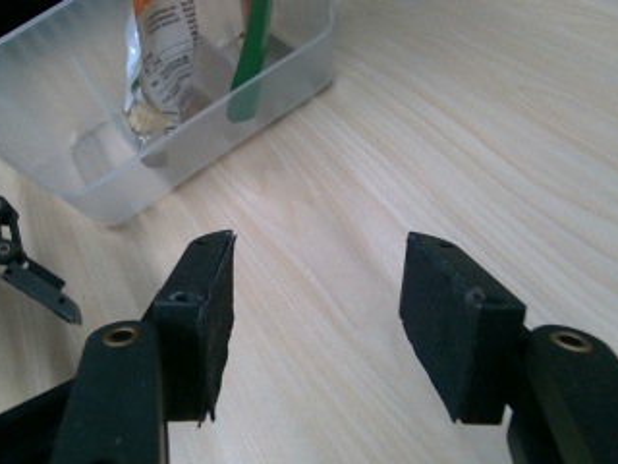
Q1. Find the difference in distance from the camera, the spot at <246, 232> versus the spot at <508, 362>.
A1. Around 8 in, I think.

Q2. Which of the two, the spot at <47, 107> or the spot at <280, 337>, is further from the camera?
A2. The spot at <47, 107>, it's more distant.

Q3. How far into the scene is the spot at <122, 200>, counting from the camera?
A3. Depth: 11 in.

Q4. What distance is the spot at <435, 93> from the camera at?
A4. Roughly 12 in from the viewpoint.

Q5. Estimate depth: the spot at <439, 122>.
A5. Looks like 12 in.

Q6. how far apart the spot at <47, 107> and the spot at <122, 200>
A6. They're about 5 in apart.

